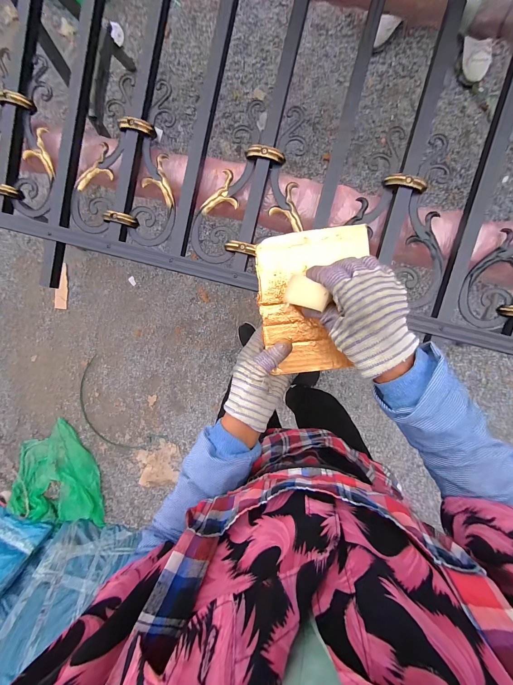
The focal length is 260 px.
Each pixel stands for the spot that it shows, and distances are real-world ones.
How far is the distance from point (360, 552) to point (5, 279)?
1.859 metres

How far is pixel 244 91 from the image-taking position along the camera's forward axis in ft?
3.479

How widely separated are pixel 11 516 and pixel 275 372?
1776mm

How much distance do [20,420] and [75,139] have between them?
144.6cm

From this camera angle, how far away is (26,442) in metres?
1.347

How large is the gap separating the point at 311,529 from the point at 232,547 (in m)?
0.068

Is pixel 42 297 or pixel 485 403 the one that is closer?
pixel 485 403

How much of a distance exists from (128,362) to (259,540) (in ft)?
3.967

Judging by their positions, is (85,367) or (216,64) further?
(85,367)

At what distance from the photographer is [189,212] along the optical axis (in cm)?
53.6

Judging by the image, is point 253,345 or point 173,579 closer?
point 173,579

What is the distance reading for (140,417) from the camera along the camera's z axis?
126.4 cm

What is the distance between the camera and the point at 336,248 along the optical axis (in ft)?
1.049

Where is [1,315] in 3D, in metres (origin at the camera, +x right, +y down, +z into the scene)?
(-1.319, -0.140, 1.364)

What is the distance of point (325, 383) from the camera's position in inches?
46.25

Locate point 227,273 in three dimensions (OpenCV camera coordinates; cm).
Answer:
(-5.9, -14.1, 53.6)

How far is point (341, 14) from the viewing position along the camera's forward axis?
1007mm

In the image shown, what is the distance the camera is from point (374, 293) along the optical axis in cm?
23.1

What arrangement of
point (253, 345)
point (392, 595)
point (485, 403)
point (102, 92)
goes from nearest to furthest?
point (392, 595) → point (253, 345) → point (102, 92) → point (485, 403)

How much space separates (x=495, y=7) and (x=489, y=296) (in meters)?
0.544

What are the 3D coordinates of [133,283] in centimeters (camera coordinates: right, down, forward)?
(-56.3, -27.0, 121.1)

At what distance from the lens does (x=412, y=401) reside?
0.237 metres

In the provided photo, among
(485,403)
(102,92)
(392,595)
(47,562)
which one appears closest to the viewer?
(392,595)
